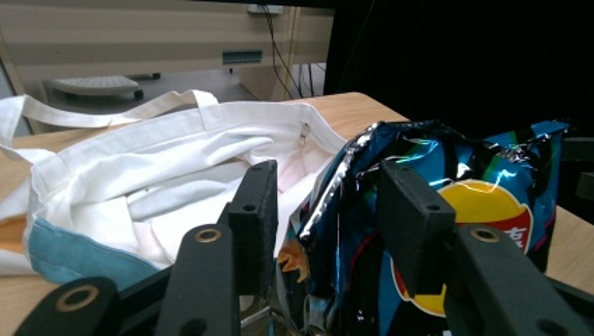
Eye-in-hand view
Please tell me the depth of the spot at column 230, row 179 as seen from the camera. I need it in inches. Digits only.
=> 14.7
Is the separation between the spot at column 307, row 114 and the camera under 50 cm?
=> Yes.
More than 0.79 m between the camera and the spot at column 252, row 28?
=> Yes.
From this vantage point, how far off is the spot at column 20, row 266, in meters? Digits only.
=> 0.244
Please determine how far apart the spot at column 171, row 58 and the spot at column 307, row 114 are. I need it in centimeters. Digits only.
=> 119.4
